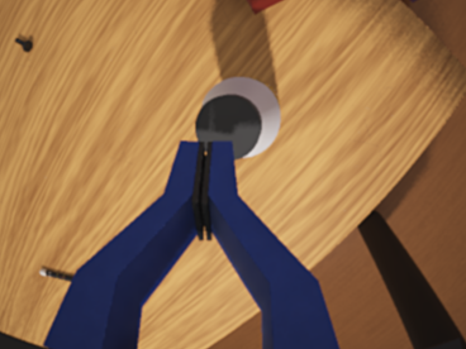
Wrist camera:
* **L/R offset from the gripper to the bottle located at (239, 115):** 12 mm to the right.
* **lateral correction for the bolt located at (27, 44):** Left.
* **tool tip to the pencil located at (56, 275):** 379 mm.
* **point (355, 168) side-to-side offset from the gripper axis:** 124 mm to the right.
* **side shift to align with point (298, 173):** 70 mm to the right.
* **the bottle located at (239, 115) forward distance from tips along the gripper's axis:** 29 mm.
